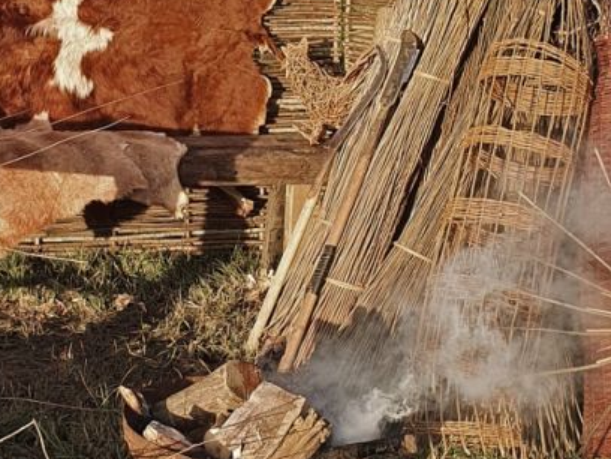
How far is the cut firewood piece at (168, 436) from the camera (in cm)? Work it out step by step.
Endpoints: (143, 427), (193, 448)
Physical size ≈ 12.5 cm
Apparent size = sqrt((193 - 143)^2 + (448 - 427)^2) = 54 px
Focal length ≈ 1350 px
Distance = focal length * physical size / apparent size = 1350 * 12.5 / 54 = 312.5 cm
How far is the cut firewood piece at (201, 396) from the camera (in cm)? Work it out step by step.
Endpoints: (165, 416), (255, 366)
Physical size ≈ 26.7 cm
Apparent size = sqrt((255 - 165)^2 + (416 - 366)^2) = 103 px
Distance = focal length * physical size / apparent size = 1350 * 26.7 / 103 = 350.0 cm
